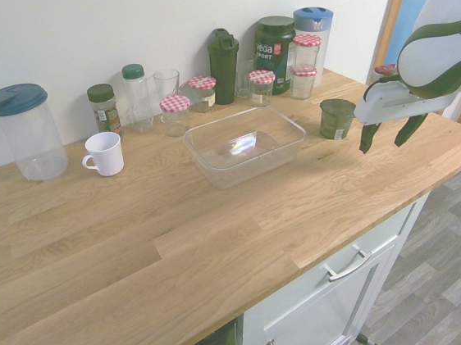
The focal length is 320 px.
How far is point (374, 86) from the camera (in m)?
0.573
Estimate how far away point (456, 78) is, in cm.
40.3
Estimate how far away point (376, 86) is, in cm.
57.5
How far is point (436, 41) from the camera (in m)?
0.411
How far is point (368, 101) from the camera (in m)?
0.587
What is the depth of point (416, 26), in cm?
52.4
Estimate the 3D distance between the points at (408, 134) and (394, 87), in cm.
16.4
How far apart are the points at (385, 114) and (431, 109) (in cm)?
10.4
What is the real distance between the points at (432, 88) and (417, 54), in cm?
5.1
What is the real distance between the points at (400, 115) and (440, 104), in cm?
8.3
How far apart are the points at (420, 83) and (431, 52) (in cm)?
4.3
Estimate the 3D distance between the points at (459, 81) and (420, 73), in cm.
4.5
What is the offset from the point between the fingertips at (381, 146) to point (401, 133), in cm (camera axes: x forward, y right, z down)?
-0.9, 3.8, -2.7
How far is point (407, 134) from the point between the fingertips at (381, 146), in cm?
5.3
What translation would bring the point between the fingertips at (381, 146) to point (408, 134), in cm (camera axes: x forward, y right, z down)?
-2.5, 4.4, -2.4
